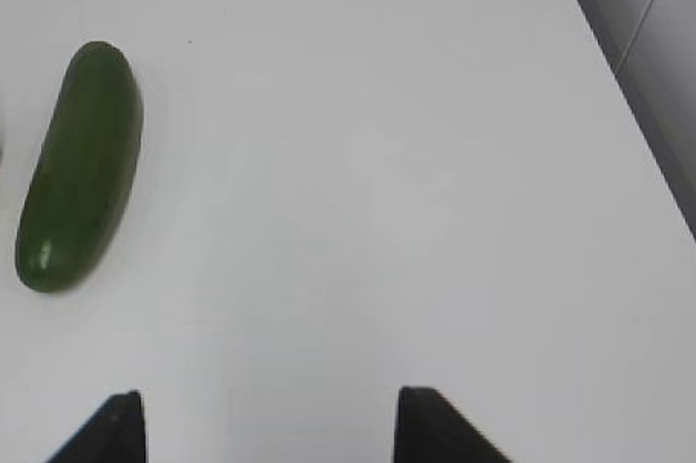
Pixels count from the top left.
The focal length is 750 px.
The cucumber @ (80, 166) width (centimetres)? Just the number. 5.3
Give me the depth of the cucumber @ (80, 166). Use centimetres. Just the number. 41.1
